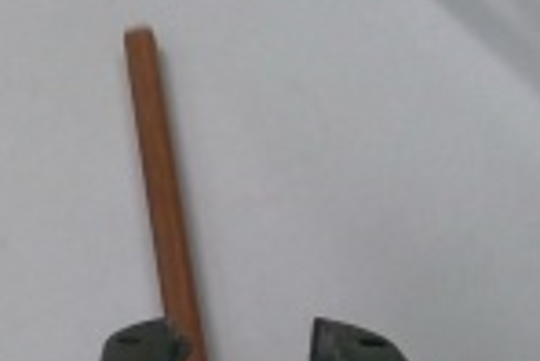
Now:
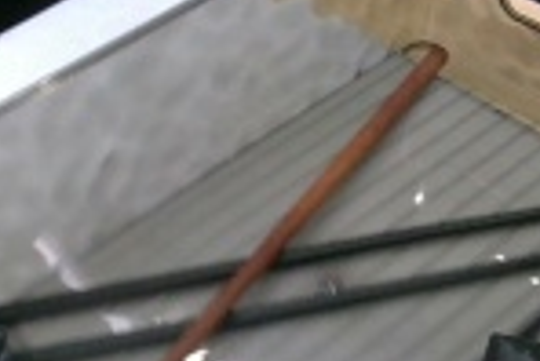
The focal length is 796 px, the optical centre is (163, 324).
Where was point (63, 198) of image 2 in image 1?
out of view
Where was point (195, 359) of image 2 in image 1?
out of view
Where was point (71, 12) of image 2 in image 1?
out of view
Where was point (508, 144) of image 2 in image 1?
out of view
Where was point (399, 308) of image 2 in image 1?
out of view
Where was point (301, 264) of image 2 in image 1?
out of view
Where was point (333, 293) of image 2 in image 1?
out of view
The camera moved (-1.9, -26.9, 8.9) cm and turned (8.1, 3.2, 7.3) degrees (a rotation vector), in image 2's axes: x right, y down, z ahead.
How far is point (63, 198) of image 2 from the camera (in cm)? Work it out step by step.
Same point in image 1: out of view, so can't triangulate
Depth by eye ~ 27.9 cm
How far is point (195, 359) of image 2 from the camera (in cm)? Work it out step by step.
Same point in image 1: out of view, so can't triangulate
Depth by eye ~ 26.5 cm
